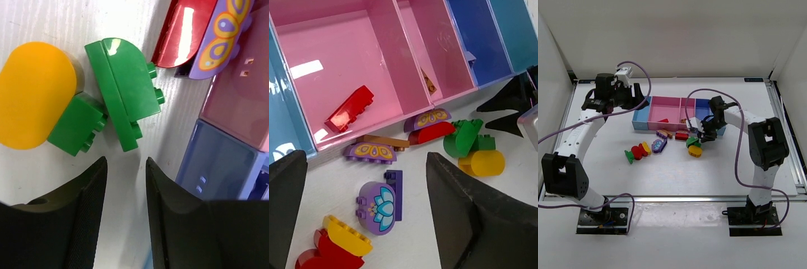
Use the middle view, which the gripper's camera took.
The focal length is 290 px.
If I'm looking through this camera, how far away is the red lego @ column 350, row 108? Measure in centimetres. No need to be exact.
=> Looks like 35 centimetres.
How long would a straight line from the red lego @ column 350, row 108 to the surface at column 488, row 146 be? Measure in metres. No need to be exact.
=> roughly 0.22 metres
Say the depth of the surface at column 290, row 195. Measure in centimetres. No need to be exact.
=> Its depth is about 12 centimetres.
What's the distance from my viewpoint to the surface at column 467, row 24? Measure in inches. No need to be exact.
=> Estimated at 18 inches.
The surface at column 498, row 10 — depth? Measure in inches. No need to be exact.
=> The camera is 19 inches from the surface at column 498, row 10.
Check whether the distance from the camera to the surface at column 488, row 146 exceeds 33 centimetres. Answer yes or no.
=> yes
